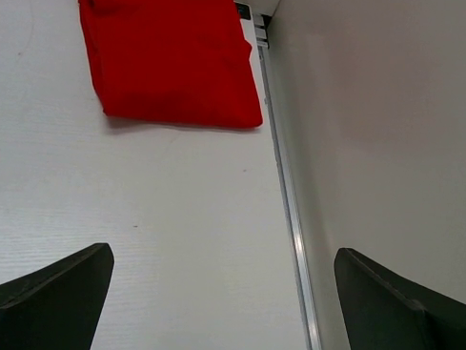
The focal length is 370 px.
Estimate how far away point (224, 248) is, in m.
0.447
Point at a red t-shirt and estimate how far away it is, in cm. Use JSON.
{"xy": [172, 57], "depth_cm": 48.1}
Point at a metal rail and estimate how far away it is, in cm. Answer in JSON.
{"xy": [298, 245], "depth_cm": 49.6}
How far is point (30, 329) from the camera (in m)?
0.092
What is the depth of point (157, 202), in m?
0.438
